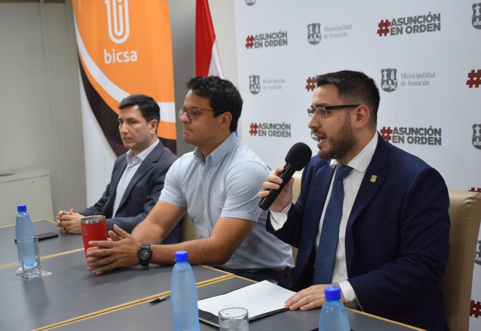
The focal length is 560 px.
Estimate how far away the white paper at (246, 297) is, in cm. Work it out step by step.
Opposite edges: (198, 308), (293, 292)
Actual size across the view ≈ 30.3 cm
Apparent size = sqrt((293 - 198)^2 + (308 - 292)^2) = 96 px
Distance from the camera = focal length * actual size / apparent size = 560 * 30.3 / 96 = 176.8 cm
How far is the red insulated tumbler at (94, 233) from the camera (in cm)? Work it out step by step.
Opposite edges: (85, 216), (85, 255)
Actual size across the view ≈ 15.2 cm
Apparent size = 255 - 216 = 39 px
Distance from the camera = focal length * actual size / apparent size = 560 * 15.2 / 39 = 218.3 cm
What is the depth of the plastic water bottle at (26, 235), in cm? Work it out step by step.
Opposite edges: (21, 204), (21, 275)
Actual size across the view ≈ 30.8 cm
Apparent size = 275 - 204 = 71 px
Distance from the camera = focal length * actual size / apparent size = 560 * 30.8 / 71 = 242.9 cm
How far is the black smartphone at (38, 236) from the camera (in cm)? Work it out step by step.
Opposite edges: (15, 242), (57, 233)
Actual size across the view ≈ 21.9 cm
Apparent size = sqrt((57 - 15)^2 + (242 - 233)^2) = 43 px
Distance from the camera = focal length * actual size / apparent size = 560 * 21.9 / 43 = 285.2 cm
